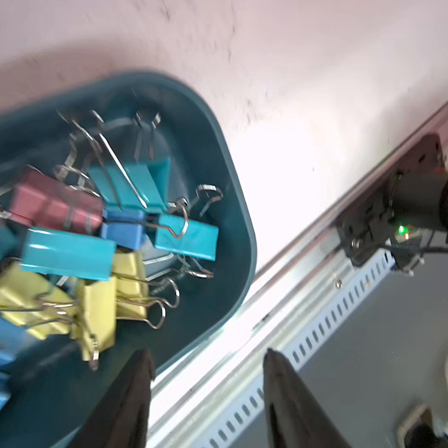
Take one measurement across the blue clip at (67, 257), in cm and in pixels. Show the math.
Actual span: about 2.4 cm
Opposite edges: (65, 275), (71, 233)
Span in the image = sqrt((71 - 65)^2 + (275 - 233)^2) = 42 px
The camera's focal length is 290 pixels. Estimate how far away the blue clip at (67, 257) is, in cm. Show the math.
Depth = focal length * actual span / span in the image = 290 * 2.4 / 42 = 16.6 cm
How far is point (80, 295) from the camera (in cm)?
19.2
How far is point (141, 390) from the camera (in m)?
0.09
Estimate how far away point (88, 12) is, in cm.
19.7
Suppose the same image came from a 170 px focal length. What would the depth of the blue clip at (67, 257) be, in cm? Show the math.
Depth = focal length * actual span / span in the image = 170 * 2.4 / 42 = 9.7 cm
